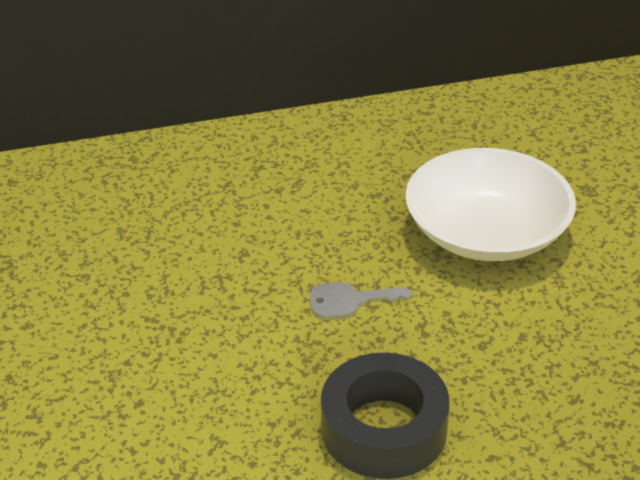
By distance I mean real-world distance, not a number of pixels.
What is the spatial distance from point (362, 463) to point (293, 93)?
272 mm

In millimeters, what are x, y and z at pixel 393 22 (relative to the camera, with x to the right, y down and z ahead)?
(42, -123, 668)

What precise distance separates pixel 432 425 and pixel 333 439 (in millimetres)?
41

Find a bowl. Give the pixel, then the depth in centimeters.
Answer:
(490,203), 61.0 centimeters

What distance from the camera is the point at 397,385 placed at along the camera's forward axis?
1.655ft

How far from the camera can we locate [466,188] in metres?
0.615

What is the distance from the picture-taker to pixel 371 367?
502 millimetres

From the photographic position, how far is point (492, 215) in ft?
1.977

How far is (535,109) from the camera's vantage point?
683 millimetres

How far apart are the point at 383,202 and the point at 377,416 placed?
0.148 metres

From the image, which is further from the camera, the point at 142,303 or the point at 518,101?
the point at 518,101

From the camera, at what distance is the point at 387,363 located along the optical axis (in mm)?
503

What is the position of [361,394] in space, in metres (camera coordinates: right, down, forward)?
(0.018, 0.066, 0.505)

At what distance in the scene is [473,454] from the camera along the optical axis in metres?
0.489

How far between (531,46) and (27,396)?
14.36 inches

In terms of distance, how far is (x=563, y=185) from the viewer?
591 mm

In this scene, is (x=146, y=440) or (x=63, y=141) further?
(x=63, y=141)

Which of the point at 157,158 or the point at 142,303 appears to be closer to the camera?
the point at 142,303
